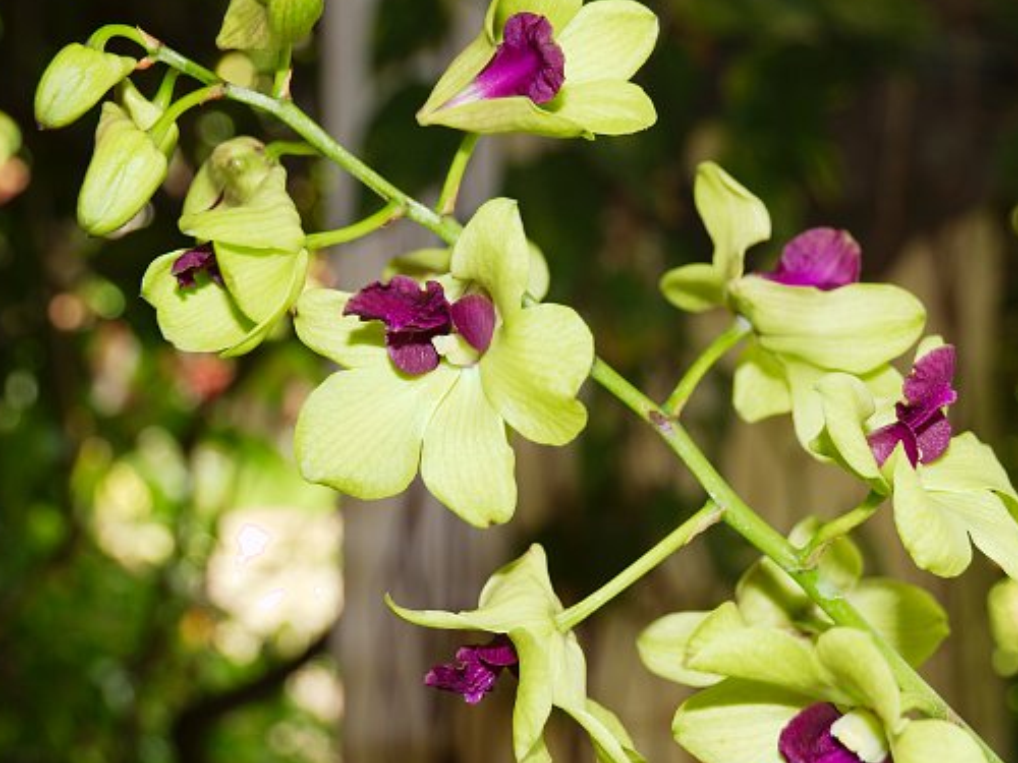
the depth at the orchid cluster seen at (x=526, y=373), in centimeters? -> 51.2 centimeters
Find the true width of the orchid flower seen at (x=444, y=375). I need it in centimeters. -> 6.5 centimeters
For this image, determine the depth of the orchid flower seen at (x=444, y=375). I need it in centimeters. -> 53.6 centimeters
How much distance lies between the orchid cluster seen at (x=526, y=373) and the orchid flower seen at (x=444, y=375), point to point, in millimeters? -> 31 millimeters
